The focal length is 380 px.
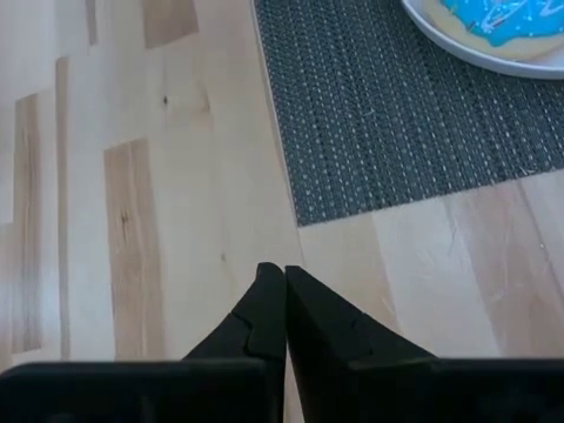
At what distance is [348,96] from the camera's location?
9.70 inches

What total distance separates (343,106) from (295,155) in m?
0.04

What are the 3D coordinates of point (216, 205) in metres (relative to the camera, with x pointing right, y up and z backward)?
(-0.043, 0.004, -0.248)

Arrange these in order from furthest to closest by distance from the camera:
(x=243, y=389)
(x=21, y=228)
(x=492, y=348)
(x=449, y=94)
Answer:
1. (x=21, y=228)
2. (x=449, y=94)
3. (x=492, y=348)
4. (x=243, y=389)

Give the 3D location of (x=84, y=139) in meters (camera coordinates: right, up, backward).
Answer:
(-0.156, 0.057, -0.285)

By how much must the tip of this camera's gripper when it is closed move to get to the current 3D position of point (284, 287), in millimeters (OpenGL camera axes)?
(0, 2, 20)

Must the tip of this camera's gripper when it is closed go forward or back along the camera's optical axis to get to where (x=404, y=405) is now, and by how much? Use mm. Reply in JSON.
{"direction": "back", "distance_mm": 67}

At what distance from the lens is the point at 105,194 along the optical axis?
269 mm

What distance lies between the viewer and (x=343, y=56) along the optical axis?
0.832 ft

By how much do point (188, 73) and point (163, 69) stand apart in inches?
0.88

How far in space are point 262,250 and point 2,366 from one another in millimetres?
210

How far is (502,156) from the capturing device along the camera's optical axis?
22.0 cm

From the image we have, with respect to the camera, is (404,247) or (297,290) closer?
(297,290)

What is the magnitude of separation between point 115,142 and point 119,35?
96mm

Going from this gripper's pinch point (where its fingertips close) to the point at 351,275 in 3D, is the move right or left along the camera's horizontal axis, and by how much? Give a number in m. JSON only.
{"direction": "right", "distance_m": 0.039}

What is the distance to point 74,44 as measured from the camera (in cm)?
31.1

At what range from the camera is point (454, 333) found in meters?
0.20

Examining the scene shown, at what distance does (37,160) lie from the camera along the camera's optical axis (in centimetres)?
29.1

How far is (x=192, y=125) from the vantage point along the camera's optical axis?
0.876 feet

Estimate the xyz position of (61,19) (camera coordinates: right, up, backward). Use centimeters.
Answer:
(-19.7, 17.2, -32.1)

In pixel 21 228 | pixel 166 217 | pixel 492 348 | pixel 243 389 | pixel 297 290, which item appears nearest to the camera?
pixel 243 389

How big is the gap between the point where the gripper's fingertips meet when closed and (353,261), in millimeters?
121

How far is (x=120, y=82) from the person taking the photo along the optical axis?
290 mm

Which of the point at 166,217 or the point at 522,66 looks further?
the point at 166,217

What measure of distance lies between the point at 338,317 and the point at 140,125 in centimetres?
25.0

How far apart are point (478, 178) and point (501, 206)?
0.02 m

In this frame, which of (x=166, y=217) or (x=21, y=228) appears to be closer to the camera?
(x=166, y=217)
